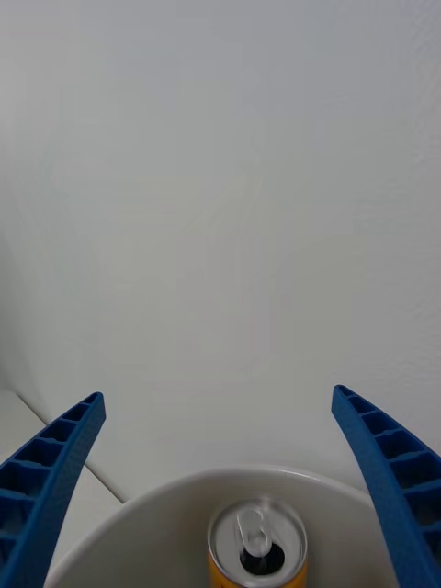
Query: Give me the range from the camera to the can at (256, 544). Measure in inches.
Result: Approx. 8.0 in
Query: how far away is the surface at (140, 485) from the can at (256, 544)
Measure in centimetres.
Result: Approx. 27.7 cm
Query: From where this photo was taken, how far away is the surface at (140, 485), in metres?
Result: Approx. 0.437 m
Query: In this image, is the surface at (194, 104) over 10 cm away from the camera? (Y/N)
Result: Y
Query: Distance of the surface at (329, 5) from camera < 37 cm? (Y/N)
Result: Y
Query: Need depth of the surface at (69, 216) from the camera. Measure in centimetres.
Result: Approx. 37.8 cm
